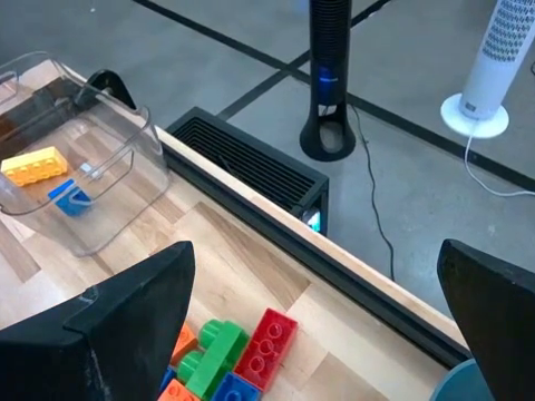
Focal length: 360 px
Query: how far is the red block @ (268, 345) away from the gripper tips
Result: ~245 mm
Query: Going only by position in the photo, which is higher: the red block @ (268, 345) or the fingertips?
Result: the fingertips
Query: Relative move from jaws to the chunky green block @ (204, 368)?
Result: 83 mm to the left; 185 mm down; 137 mm forward
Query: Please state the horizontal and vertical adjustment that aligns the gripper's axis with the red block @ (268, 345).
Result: 31 mm to the left; 183 mm down
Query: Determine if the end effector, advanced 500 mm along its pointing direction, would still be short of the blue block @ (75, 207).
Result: nope
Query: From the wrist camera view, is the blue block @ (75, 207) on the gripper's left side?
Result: yep
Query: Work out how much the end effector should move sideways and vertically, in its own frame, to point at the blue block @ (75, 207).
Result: 221 mm to the left; 77 mm down
